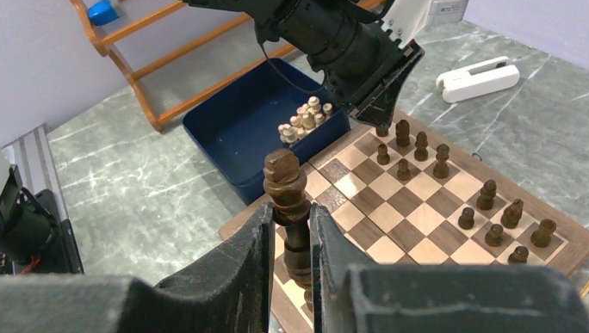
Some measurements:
Seen from the camera, pixel x=295, y=178 lies at a depth of 13 centimetres.
The real-world distance between pixel x=429, y=149 and pixel x=251, y=172 is approximately 24 centimetres.
From where the picture was taken, pixel x=240, y=274 is about 8 centimetres away.
Between pixel x=429, y=149 and pixel x=205, y=46, the object deeper in the scene is pixel x=205, y=46.
The camera is separated from pixel x=507, y=140 by 46 centimetres.
The estimated depth of pixel x=47, y=236 from the camera is 53 centimetres.
Measured from the camera, pixel x=251, y=172 is 53 centimetres away.
